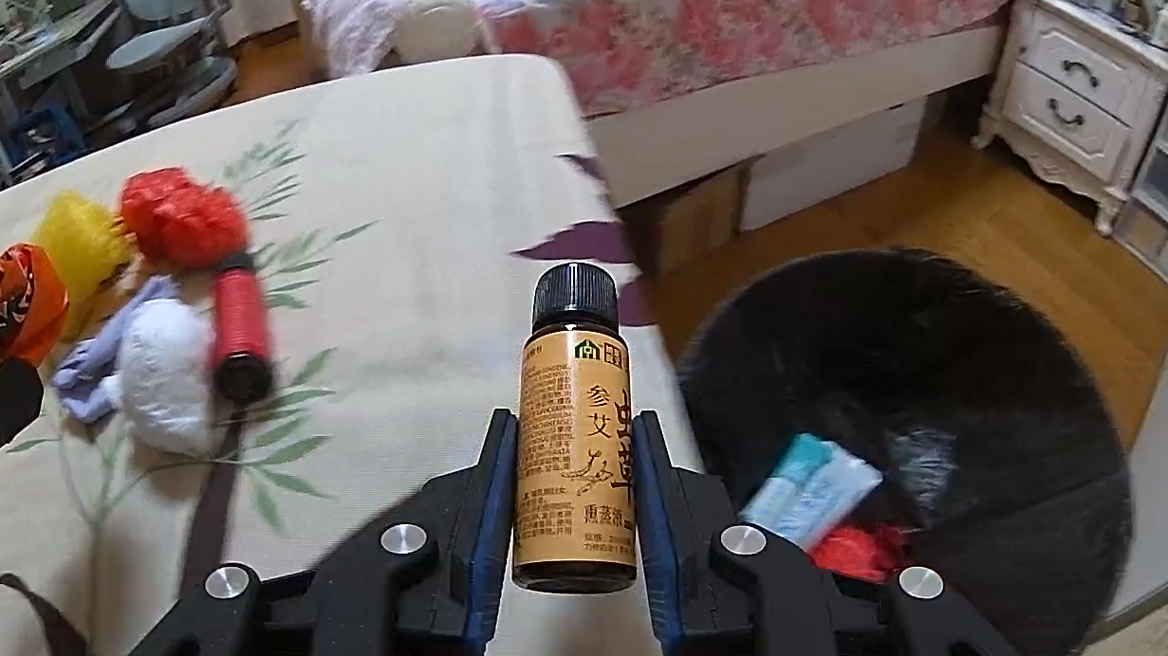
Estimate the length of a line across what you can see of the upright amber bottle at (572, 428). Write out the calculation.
Physical span ≈ 2.2 cm
Opposite edges: (518, 428), (631, 428)
Apparent span = 631 - 518 = 113 px
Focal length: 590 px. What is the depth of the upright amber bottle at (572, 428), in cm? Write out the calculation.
Distance from the camera = focal length · physical span / apparent span = 590 · 2.2 / 113 = 11.5 cm
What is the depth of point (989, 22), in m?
1.207
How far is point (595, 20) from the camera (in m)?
0.690
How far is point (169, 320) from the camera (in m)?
0.169
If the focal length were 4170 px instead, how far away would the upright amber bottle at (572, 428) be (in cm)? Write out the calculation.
Distance from the camera = focal length · physical span / apparent span = 4170 · 2.2 / 113 = 81.2 cm
